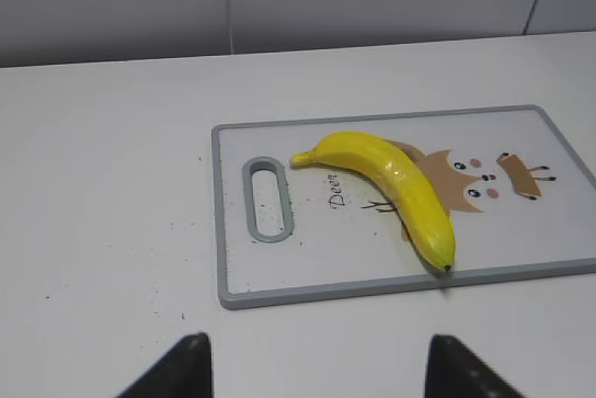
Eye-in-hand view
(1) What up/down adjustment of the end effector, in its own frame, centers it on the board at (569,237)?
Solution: Down: 10.0 centimetres.
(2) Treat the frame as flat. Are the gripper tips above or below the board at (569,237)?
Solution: Below.
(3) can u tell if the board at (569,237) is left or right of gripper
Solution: Right.
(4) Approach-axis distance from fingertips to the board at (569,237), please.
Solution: 32.8 centimetres.
